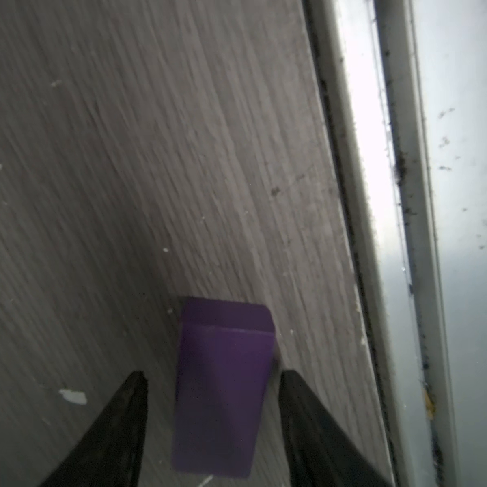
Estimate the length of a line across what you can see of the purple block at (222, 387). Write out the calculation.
True size ≈ 2.9 cm
Edges: (176, 383), (264, 392)
Size in pixels = √((264 - 176)² + (392 - 383)²) = 88 px
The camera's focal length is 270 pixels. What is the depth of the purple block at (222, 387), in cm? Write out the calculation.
Depth = focal length × true size / size in pixels = 270 × 2.9 / 88 = 8.9 cm
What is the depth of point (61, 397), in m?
0.11
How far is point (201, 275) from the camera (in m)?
0.09
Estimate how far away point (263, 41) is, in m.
0.07
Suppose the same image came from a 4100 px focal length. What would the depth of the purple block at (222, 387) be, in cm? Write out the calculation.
Depth = focal length × true size / size in pixels = 4100 × 2.9 / 88 = 135.1 cm
